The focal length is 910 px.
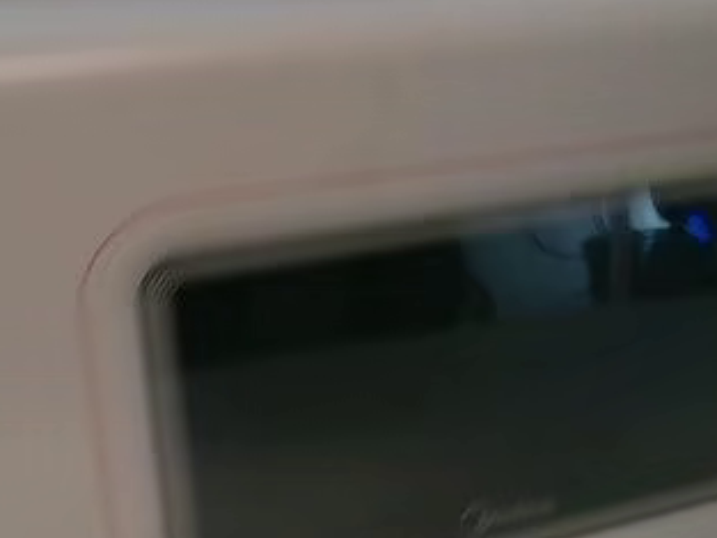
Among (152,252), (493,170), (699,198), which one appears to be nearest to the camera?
(152,252)

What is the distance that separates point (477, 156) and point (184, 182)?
0.262 feet

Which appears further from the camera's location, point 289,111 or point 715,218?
point 715,218

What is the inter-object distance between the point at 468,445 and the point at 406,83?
12.1cm

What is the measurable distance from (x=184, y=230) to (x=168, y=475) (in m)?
0.07

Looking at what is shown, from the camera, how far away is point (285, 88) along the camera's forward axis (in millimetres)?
220

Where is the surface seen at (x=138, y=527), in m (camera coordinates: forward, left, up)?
(0.249, 0.061, -0.072)

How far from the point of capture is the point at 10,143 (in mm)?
200

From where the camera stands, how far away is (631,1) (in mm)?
255

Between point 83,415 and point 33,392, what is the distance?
15 millimetres

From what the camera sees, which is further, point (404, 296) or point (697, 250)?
point (697, 250)

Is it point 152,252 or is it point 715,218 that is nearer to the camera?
point 152,252

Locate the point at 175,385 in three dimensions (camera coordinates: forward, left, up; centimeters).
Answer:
(24.2, 4.9, -3.1)

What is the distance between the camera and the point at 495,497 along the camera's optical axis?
0.30 metres

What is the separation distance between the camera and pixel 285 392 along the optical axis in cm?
25.8

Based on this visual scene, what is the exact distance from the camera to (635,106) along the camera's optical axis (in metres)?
0.26

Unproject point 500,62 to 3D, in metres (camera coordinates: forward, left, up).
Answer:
(0.240, -0.036, 0.054)

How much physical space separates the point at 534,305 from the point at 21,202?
0.15m

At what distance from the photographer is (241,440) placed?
0.26m

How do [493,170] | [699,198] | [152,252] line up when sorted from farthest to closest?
[699,198]
[493,170]
[152,252]

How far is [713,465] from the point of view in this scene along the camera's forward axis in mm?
336

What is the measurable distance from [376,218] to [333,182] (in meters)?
0.02

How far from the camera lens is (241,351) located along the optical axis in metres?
0.25
